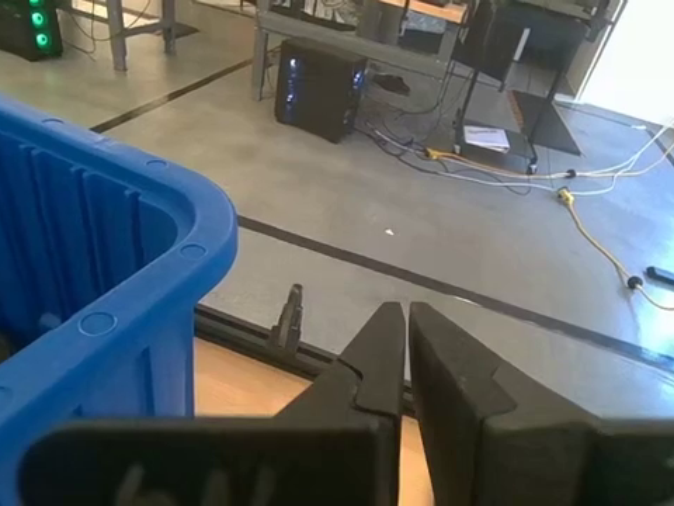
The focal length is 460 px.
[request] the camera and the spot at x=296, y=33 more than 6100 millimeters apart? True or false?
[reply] False.
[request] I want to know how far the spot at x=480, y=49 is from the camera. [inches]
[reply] Depth: 109.9 inches.
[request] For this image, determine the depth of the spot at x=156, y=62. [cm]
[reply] The camera is 341.0 centimeters from the spot at x=156, y=62.
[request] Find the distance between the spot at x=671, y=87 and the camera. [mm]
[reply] About 4306 millimeters from the camera.
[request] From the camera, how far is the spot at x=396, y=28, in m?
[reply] It's roughly 2.800 meters from the lens.
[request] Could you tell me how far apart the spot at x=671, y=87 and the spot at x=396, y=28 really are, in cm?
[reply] Estimated: 335.5 centimeters.
